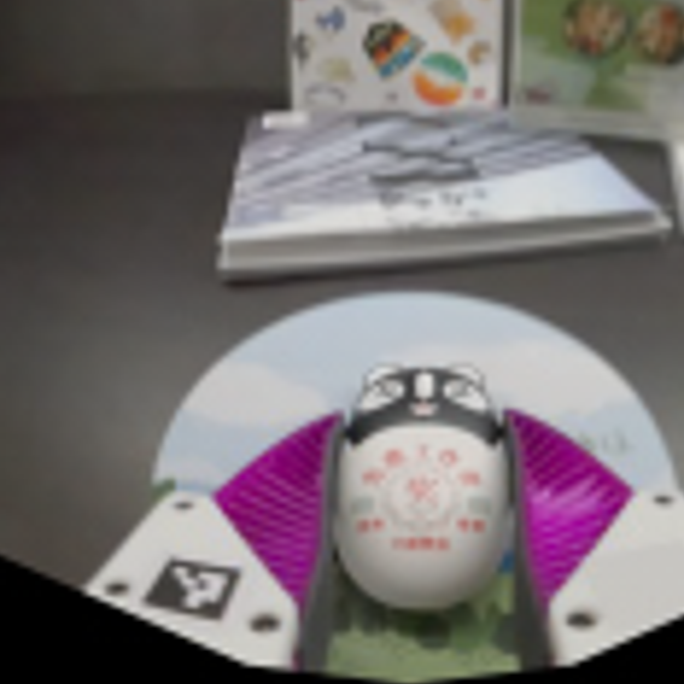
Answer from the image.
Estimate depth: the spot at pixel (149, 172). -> 409 mm.
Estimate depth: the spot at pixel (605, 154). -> 406 mm.
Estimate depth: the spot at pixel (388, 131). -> 419 mm.
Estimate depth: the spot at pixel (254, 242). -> 294 mm.
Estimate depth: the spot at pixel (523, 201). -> 328 mm.
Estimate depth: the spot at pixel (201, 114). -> 497 mm.
